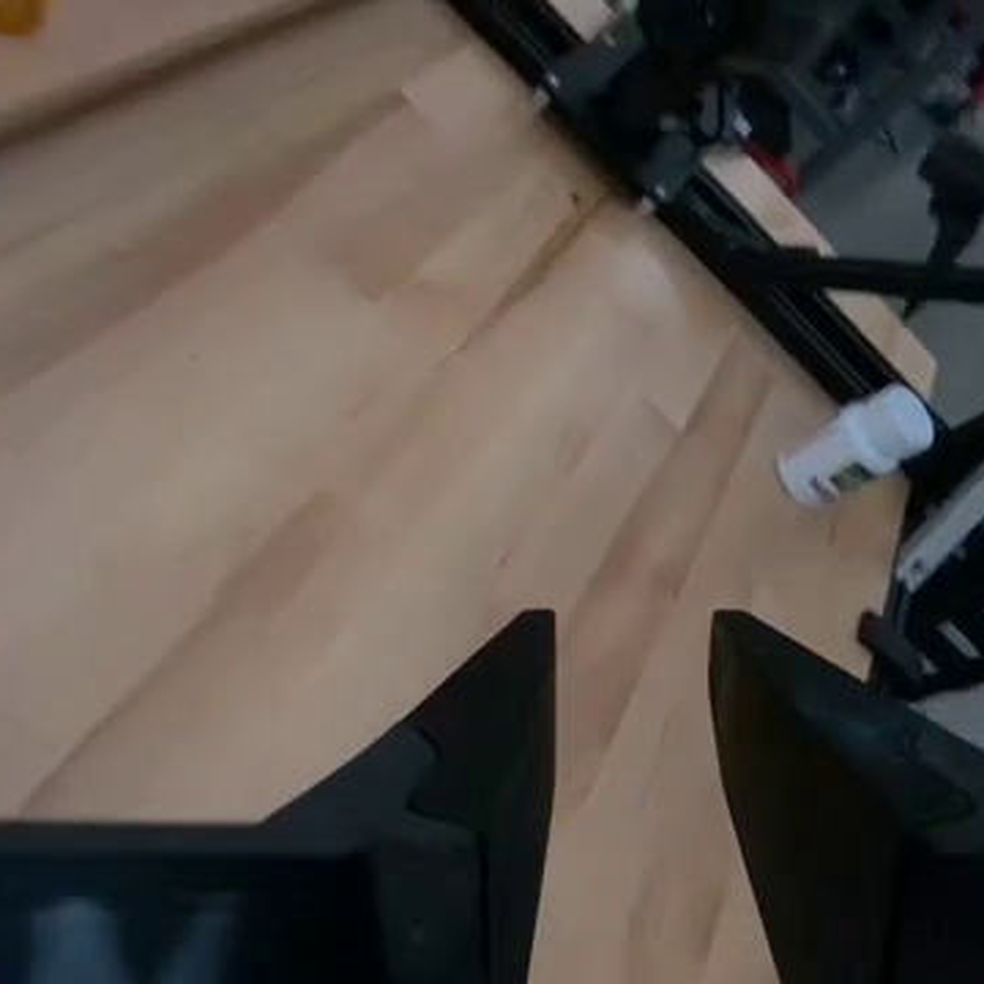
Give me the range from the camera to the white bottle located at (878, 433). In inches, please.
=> Looks like 22.1 inches.
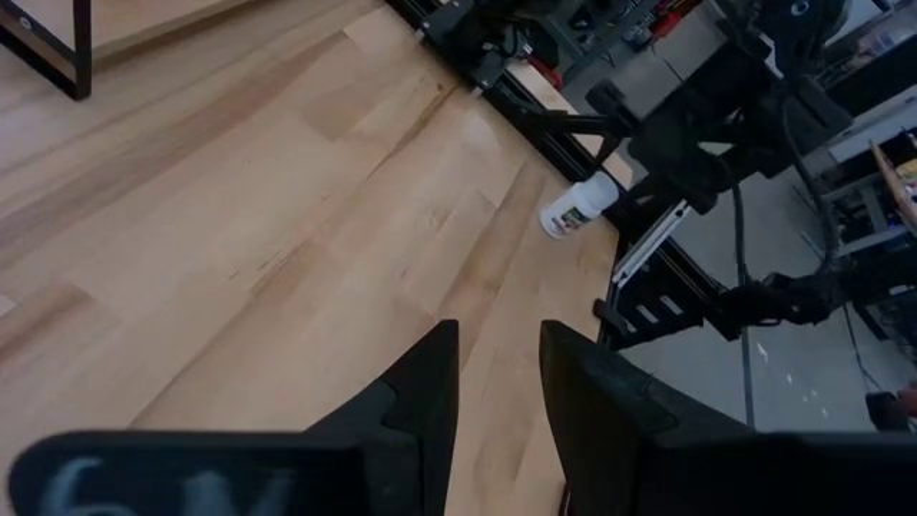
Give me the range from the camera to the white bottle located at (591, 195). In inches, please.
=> Looks like 22.2 inches.
